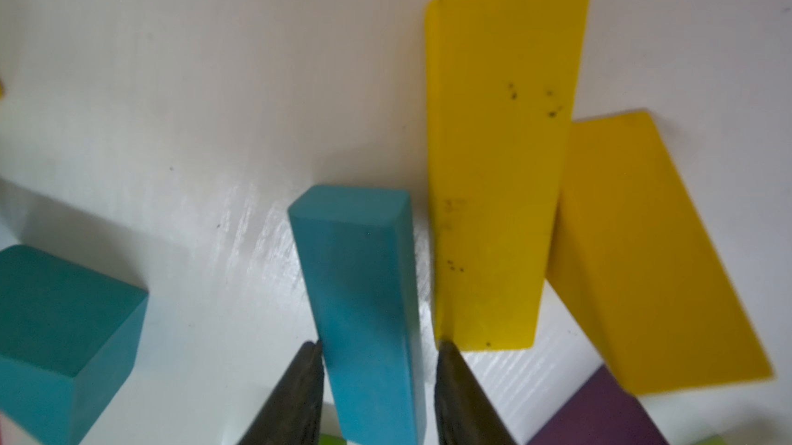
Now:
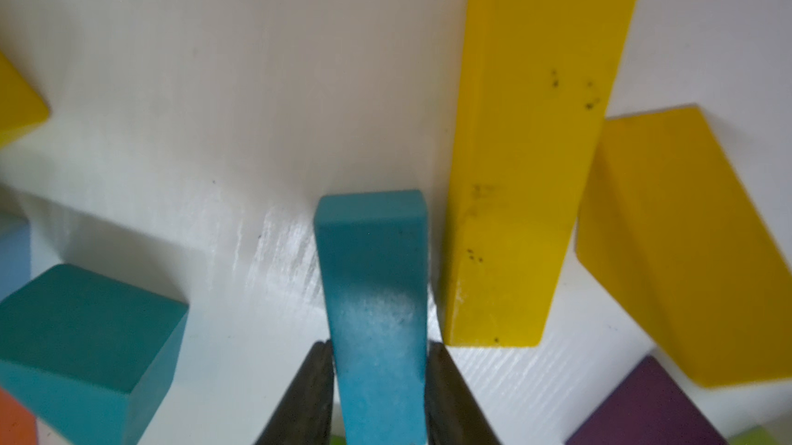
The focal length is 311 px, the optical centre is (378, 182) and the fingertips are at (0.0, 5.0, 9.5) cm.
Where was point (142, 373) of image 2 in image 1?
[91, 358]
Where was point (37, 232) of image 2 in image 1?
out of view
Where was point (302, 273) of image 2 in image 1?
[261, 265]
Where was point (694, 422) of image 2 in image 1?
[643, 429]
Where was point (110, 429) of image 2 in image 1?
[55, 412]
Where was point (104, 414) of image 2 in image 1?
[49, 397]
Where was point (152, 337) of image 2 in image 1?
[106, 322]
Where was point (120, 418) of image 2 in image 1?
[66, 402]
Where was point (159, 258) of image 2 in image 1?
[118, 243]
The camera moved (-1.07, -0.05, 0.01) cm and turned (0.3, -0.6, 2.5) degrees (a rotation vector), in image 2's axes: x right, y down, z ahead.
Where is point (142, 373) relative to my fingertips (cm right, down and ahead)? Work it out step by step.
Match in image 1: (91, 358)
Lens distortion: small
Corrected for the turn = (91, 358) rotated by (-0.3, 0.6, -2.5) degrees = (104, 371)
Disparity in x = 104 - 142 = -38 px
Pixels from centre = 104 - 378 = -274 px
Depth = (focal length * move right - pixels from centre * move ahead) / disparity = (311 * (-1.07) - (-274) * 0.01) / (-38) = (-332.77 - (-2.74)) / (-38) = -330.03 / (-38) = 8.7 cm
Right of the camera: about -6.6 cm
Down from the camera: about 5.0 cm
Offset = (right, down, depth) - fingertips = (-6.6, 5.0, 8.7) - (0.0, 5.0, 9.5) = (-6.6, 0.0, -0.8) cm
Between the fingers? no
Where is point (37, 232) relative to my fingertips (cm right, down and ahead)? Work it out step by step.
Match in image 1: out of view, so can't triangulate
Estimated depth: about 9.4 cm
Right of the camera = (x - centre x) * depth / focal length = (37 - 378) * 9.4 / 311 = -10.3 cm
Down from the camera = (y - centre y) * depth / focal length = (232 - 182) * 9.4 / 311 = 1.5 cm
Offset = (right, down, depth) - fingertips = (-10.3, 1.5, 9.4) - (0.0, 5.0, 9.5) = (-10.3, -3.5, -0.1) cm
Between the fingers? no
